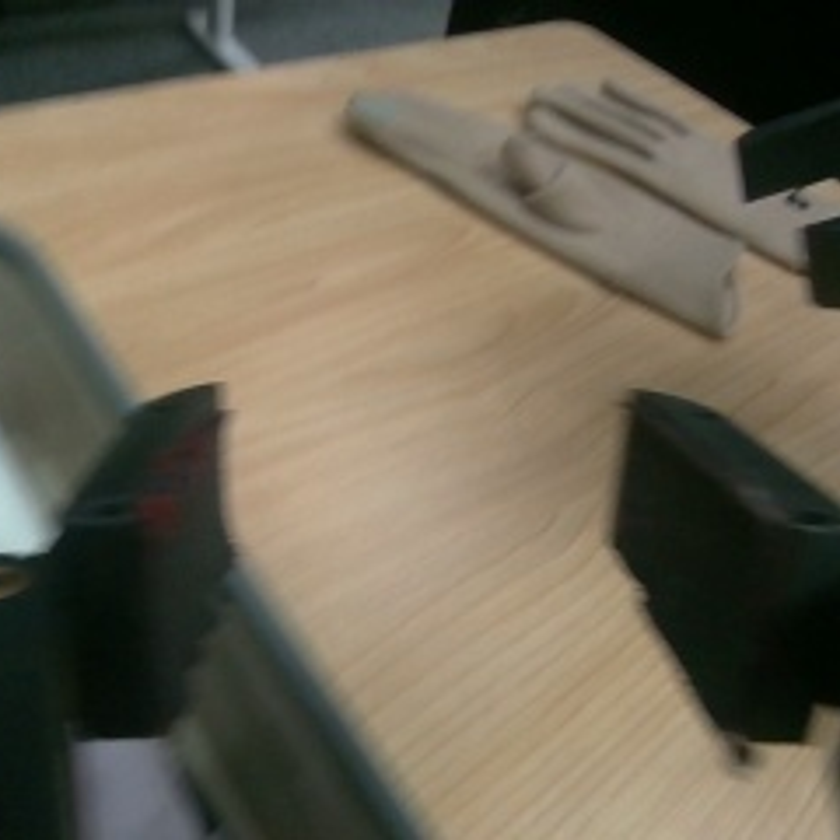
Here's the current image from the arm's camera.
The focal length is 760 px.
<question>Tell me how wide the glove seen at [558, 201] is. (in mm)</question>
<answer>47mm.</answer>
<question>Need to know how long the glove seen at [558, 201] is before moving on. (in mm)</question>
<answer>235mm.</answer>
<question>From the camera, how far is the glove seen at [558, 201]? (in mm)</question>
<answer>400mm.</answer>
